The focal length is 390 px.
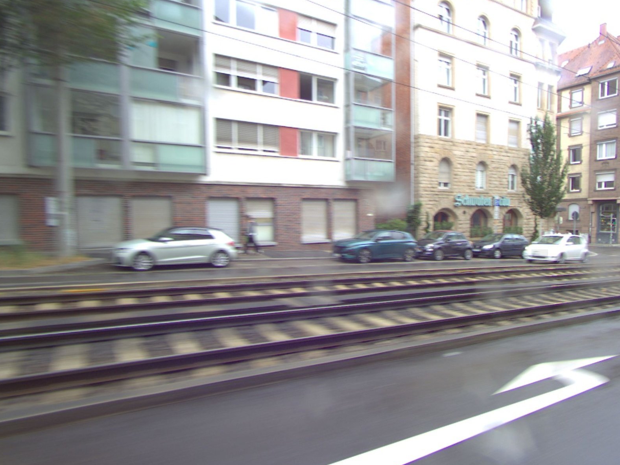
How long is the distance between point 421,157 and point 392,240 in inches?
367

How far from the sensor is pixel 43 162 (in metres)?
14.4

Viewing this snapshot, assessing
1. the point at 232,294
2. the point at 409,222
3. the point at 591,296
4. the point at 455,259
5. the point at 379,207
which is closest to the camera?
the point at 232,294

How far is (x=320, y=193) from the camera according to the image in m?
21.2

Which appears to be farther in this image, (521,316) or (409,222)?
(409,222)

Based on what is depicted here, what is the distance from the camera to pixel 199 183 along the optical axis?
17915mm

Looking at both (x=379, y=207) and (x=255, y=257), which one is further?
(x=379, y=207)

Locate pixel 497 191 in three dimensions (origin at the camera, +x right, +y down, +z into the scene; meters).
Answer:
(14.20, -2.97, 29.07)

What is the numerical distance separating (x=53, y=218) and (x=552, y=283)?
15896 mm

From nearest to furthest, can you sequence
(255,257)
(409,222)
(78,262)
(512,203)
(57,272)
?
(57,272), (78,262), (255,257), (409,222), (512,203)

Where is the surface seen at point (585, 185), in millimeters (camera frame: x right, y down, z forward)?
(31714, -5266, 44280)

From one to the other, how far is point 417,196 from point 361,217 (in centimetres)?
472

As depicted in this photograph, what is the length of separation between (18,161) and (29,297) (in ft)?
32.5

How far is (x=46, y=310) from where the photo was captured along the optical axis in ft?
23.0

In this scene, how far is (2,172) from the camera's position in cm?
1430

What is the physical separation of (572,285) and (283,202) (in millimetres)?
13022

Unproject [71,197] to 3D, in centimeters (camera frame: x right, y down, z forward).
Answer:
(-941, -131, 1541)

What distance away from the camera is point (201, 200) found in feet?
59.0

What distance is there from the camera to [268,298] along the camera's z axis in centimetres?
798

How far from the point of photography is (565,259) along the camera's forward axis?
19.7m

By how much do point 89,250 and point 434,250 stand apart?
51.2ft

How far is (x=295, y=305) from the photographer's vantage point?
7308mm
